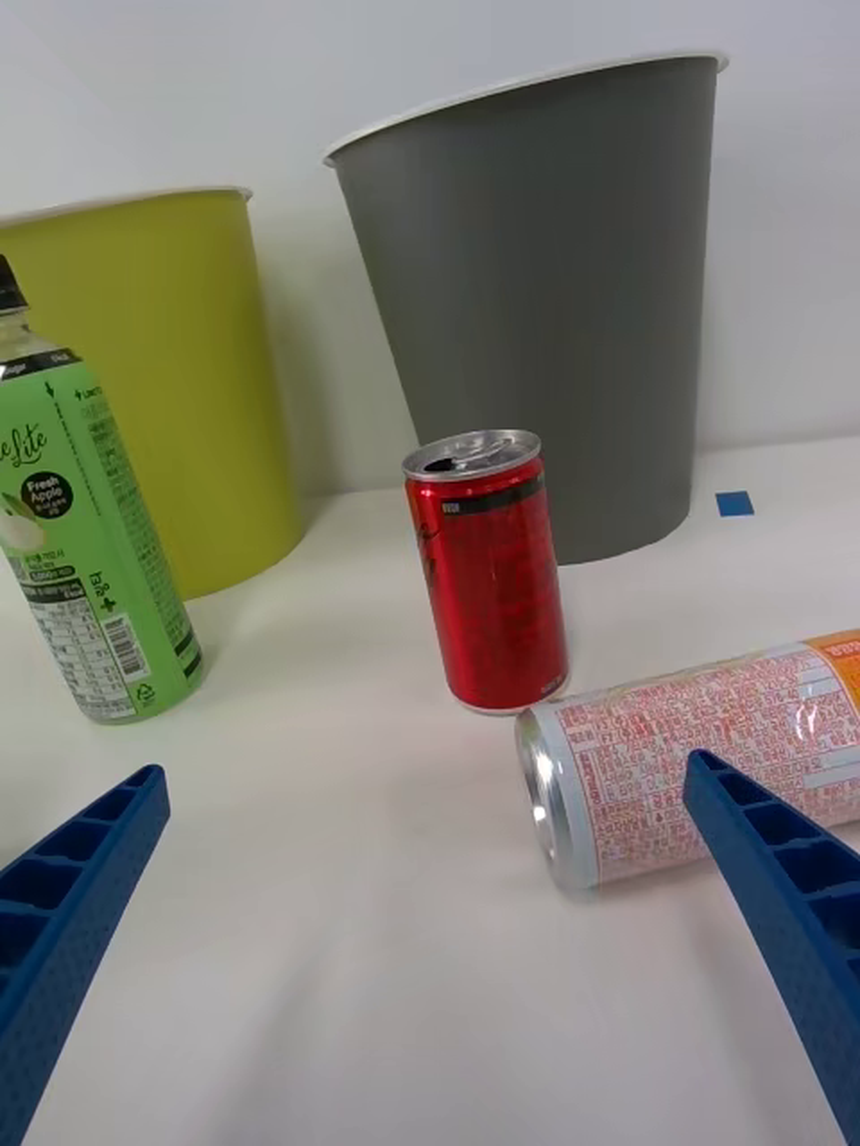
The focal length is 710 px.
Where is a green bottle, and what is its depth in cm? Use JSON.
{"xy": [81, 538], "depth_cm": 29.1}
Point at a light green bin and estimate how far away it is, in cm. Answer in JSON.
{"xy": [171, 376], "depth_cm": 39.4}
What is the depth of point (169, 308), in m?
0.380
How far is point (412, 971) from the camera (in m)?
0.192
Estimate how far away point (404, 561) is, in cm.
44.5
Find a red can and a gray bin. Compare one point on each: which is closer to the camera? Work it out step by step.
Red can: pixel (490, 572), depth ≈ 25.7 cm
Gray bin: pixel (538, 298), depth ≈ 33.2 cm
Comparison: 25.7 < 33.2
Answer: red can
